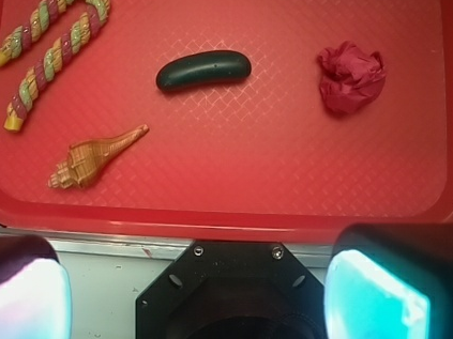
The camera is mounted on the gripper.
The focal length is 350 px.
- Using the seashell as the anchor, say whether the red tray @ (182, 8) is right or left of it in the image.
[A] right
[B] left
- A
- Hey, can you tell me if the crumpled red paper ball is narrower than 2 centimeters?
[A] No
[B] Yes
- A
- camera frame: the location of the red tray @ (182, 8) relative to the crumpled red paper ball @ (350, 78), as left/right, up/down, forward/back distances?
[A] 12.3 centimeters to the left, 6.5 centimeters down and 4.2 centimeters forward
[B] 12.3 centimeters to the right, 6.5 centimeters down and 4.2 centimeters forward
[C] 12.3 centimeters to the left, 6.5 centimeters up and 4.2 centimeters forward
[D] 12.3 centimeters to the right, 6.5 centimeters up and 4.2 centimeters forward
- C
